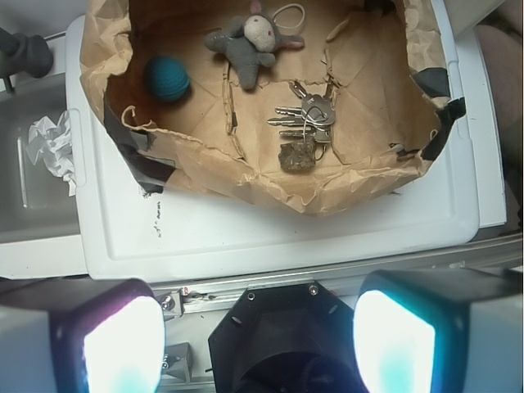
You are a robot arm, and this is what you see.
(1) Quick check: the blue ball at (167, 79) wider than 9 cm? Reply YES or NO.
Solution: NO.
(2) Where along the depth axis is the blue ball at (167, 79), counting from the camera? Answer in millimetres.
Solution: About 238 mm.
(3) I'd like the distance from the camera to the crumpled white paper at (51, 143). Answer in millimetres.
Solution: About 304 mm.
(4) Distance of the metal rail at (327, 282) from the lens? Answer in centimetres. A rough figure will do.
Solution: About 27 cm.
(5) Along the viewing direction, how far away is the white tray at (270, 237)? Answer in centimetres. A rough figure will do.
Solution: About 27 cm.
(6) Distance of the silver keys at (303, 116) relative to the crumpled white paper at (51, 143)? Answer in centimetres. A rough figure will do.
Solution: About 29 cm.
